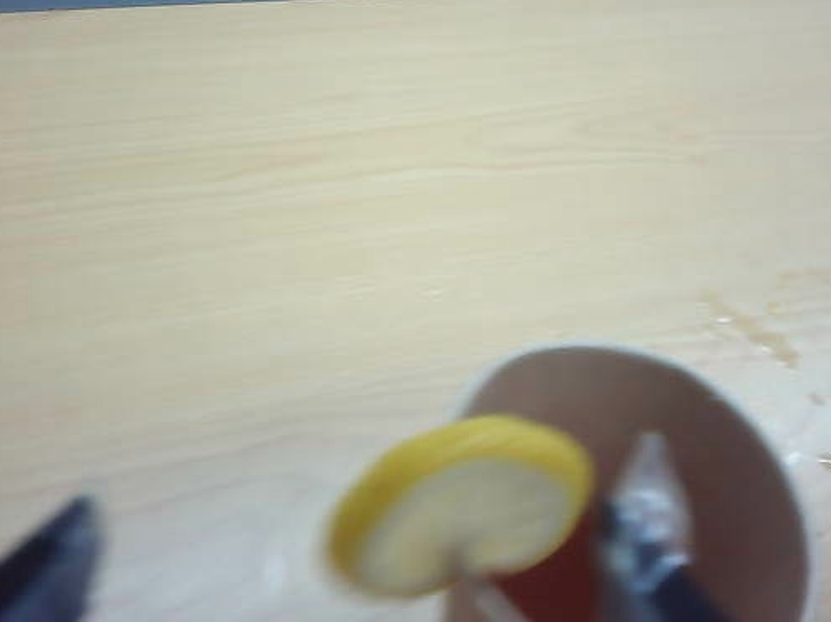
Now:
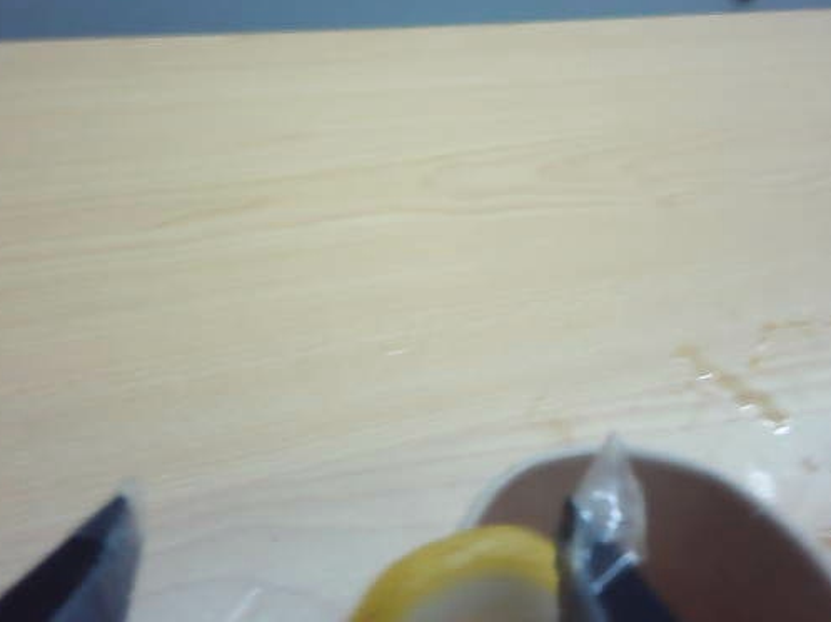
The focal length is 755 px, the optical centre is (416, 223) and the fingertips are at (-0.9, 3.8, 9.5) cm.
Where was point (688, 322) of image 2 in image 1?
[710, 270]
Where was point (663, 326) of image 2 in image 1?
[686, 273]
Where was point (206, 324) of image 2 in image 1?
[260, 266]
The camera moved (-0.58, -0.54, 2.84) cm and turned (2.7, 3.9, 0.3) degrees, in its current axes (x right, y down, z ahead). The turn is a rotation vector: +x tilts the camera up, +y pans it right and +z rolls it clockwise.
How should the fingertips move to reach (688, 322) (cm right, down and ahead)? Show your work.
Same point in image 1: (710, 270)
Lens distortion: small
Without the rotation = (710, 270) rotated by (-2.7, -3.9, -0.3) degrees = (654, 303)
Shift in x = 654 - 688 = -34 px
Pixels from centre = 654 - 416 = 238 px
Depth = (focal length * move right - pixels from centre * move ahead) / shift = (755 * (-0.58) - 238 * 2.84) / (-34) = (-437.9 - 675.92) / (-34) = -1113.82 / (-34) = 32.8 cm
Right of the camera = (x - centre x) * depth / focal length = (688 - 416) * 32.8 / 755 = 11.8 cm
Down from the camera = (y - centre y) * depth / focal length = (322 - 223) * 32.8 / 755 = 4.3 cm
Offset = (right, down, depth) - fingertips = (11.8, 4.3, 32.8) - (-0.9, 3.8, 9.5) = (12.7, 0.5, 23.3) cm
Between the fingers? no
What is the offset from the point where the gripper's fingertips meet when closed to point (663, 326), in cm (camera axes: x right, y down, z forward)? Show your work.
Same point in image 1: (686, 273)
Lens distortion: small
Without the rotation = (686, 273) rotated by (-2.7, -3.9, -0.3) degrees = (631, 306)
Shift in x = 631 - 663 = -32 px
Pixels from centre = 631 - 416 = 215 px
Depth = (focal length * move right - pixels from centre * move ahead) / shift = (755 * (-0.58) - 215 * 2.84) / (-32) = (-437.9 - 610.6) / (-32) = -1048.5 / (-32) = 32.8 cm
Right of the camera = (x - centre x) * depth / focal length = (663 - 416) * 32.8 / 755 = 10.7 cm
Down from the camera = (y - centre y) * depth / focal length = (326 - 223) * 32.8 / 755 = 4.5 cm
Offset = (right, down, depth) - fingertips = (10.7, 4.5, 32.8) - (-0.9, 3.8, 9.5) = (11.6, 0.7, 23.3) cm
Between the fingers? no
